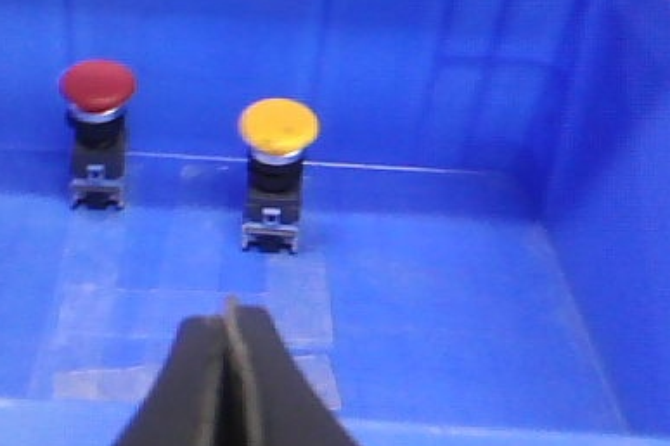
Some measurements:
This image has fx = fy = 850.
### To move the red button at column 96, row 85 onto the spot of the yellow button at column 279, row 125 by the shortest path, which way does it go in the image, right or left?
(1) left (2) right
(2)

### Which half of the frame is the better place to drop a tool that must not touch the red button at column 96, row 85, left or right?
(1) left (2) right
(2)

